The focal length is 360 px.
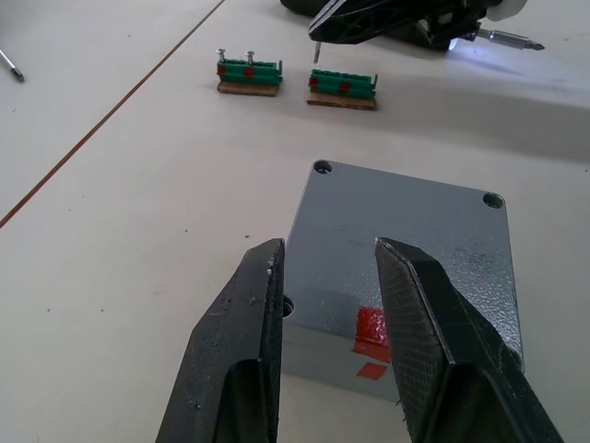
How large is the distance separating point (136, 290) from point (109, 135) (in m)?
0.124

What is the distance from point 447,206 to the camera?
13.8cm

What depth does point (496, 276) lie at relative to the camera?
0.395 feet

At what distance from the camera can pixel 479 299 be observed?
0.377ft

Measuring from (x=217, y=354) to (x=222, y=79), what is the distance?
250mm

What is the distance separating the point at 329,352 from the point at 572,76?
33.1cm

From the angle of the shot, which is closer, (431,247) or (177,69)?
(431,247)

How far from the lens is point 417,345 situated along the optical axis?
6.9 cm

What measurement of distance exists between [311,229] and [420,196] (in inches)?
1.81

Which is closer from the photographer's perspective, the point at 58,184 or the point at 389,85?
the point at 58,184

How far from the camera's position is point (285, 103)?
266mm

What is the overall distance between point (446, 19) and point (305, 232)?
192mm

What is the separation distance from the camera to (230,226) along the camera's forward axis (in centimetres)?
19.9

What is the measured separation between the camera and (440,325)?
6.2cm

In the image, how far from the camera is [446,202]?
140 millimetres

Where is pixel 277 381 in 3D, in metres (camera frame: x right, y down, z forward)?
(-0.004, 0.032, 0.071)

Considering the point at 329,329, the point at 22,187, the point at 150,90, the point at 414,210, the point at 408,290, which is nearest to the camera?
the point at 408,290

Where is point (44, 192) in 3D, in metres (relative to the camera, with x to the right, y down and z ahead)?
(-0.149, -0.016, 0.214)

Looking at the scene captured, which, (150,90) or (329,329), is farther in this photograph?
(150,90)

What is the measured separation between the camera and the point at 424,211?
13.6cm

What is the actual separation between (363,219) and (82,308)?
13.8 centimetres

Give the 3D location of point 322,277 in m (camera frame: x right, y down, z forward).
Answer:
(0.008, 0.018, 0.118)

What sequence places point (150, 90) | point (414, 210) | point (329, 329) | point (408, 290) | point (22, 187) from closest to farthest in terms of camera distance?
point (408, 290), point (329, 329), point (414, 210), point (22, 187), point (150, 90)
